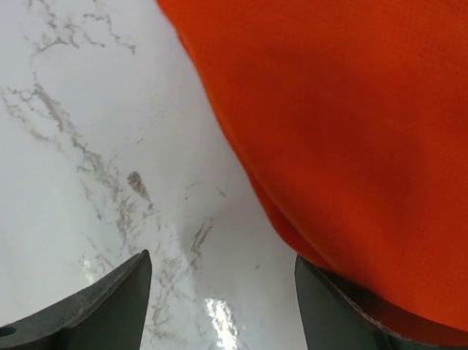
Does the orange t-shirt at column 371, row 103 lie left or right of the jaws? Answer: right
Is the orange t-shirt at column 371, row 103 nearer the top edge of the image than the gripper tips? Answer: yes
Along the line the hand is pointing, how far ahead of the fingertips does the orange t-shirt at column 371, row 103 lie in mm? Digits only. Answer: 39
